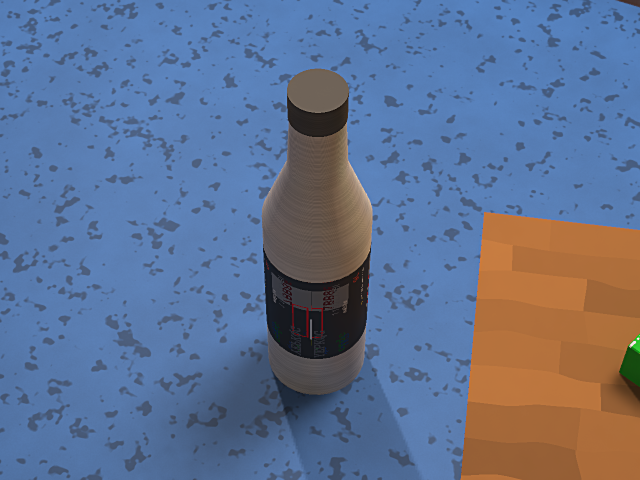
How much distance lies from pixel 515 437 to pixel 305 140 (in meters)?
0.248

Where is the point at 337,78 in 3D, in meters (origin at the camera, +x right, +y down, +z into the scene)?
(0.009, -0.079, 0.622)

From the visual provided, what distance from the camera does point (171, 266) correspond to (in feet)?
2.755

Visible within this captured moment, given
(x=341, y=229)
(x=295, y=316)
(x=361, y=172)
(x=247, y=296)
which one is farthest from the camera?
(x=361, y=172)

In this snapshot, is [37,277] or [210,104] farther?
[210,104]

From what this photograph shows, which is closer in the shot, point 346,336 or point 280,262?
point 280,262

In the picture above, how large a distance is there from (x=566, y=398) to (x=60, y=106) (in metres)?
0.419

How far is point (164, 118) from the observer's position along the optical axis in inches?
36.32

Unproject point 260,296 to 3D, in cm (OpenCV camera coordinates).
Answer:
(-3.8, 3.6, 82.5)

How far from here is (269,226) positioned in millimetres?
678

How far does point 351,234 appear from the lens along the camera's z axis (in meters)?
0.671

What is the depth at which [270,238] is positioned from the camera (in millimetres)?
680

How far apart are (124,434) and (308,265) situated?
17.3 cm

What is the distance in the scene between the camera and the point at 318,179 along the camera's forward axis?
0.644 m

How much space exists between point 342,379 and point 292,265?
0.393 ft

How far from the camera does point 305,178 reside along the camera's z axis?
0.646m

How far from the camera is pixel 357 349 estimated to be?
0.763 m

